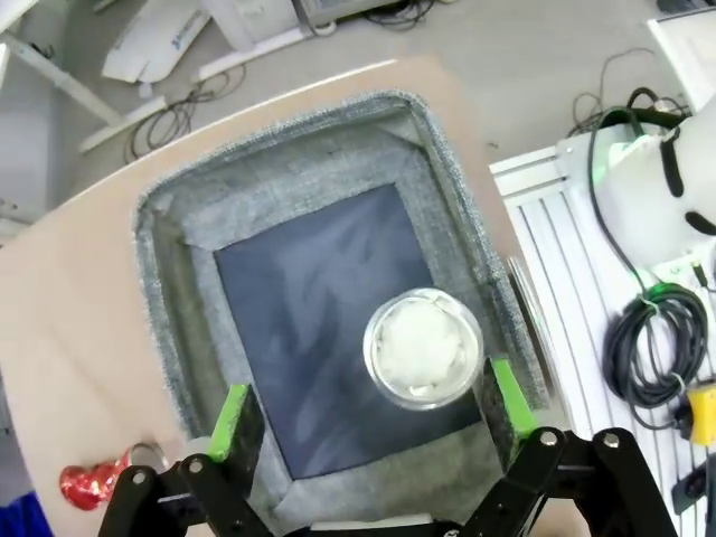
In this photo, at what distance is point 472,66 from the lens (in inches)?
51.73

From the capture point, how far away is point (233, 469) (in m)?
0.106

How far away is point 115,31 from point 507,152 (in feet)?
6.865

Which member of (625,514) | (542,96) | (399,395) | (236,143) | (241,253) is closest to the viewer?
(625,514)

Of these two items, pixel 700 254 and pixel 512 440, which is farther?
pixel 700 254

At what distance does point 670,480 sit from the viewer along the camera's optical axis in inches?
14.98

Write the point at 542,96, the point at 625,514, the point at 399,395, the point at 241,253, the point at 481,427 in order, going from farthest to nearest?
the point at 542,96, the point at 241,253, the point at 481,427, the point at 399,395, the point at 625,514

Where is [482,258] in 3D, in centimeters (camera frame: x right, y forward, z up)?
(7.7, 24.2, 1.0)

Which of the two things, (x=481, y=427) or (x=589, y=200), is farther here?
(x=589, y=200)

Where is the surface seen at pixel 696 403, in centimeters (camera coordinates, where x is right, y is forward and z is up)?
(41.6, 35.6, -15.8)

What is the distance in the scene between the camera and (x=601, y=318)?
1.395 ft

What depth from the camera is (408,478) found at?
285 mm

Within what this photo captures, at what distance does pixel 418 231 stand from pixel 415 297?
13.7cm

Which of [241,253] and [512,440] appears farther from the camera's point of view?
[241,253]

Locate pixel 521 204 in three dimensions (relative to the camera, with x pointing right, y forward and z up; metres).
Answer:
(0.195, 0.453, 0.084)

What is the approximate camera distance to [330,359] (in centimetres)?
31.1

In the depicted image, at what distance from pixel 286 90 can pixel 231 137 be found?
3.944 feet

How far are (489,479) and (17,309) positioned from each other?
1.727ft

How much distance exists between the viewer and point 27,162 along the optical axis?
4.480 ft

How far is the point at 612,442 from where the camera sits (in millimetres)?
85

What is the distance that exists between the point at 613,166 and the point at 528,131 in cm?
96.1

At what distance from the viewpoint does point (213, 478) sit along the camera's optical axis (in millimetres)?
91

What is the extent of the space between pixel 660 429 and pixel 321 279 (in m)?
0.463
